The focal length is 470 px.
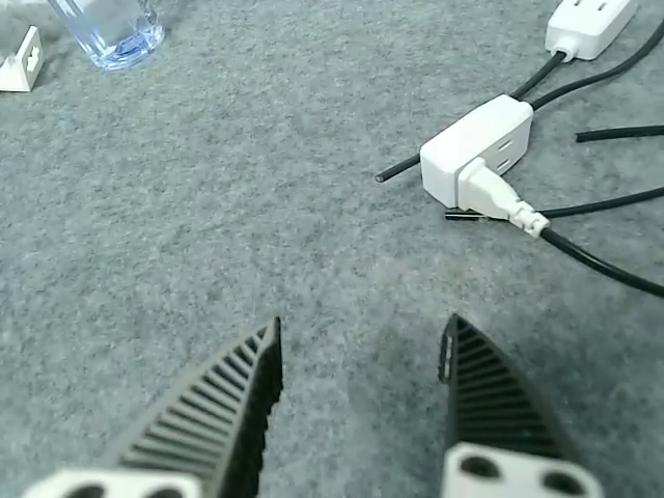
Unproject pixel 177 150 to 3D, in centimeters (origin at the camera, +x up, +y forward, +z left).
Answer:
(5.2, 24.4, 7.9)

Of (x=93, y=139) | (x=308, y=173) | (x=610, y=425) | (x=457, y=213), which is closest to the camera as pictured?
(x=610, y=425)

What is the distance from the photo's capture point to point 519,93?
21.0 centimetres

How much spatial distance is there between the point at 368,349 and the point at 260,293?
51 millimetres

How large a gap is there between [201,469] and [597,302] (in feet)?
0.471

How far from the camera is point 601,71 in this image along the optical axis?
21.1cm

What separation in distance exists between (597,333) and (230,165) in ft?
0.563

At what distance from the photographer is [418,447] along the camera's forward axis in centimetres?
15.3

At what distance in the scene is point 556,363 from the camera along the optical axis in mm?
156

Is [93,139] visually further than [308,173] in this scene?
Yes

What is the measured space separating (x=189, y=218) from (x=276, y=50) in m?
0.114

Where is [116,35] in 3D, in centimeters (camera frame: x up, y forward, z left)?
(13.1, 28.4, 12.9)

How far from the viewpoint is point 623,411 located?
0.146 metres

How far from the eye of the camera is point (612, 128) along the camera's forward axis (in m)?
0.195

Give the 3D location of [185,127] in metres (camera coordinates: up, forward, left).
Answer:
(0.067, 0.252, 0.077)

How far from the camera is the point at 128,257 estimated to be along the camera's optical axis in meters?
0.217

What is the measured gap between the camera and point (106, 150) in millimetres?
256

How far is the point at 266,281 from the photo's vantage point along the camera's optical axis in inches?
7.70

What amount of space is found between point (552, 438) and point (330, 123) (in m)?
0.181

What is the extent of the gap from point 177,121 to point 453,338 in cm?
20.0

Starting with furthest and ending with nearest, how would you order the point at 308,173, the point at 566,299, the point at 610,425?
1. the point at 308,173
2. the point at 566,299
3. the point at 610,425

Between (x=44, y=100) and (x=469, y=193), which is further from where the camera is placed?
(x=44, y=100)

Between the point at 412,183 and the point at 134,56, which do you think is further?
the point at 134,56
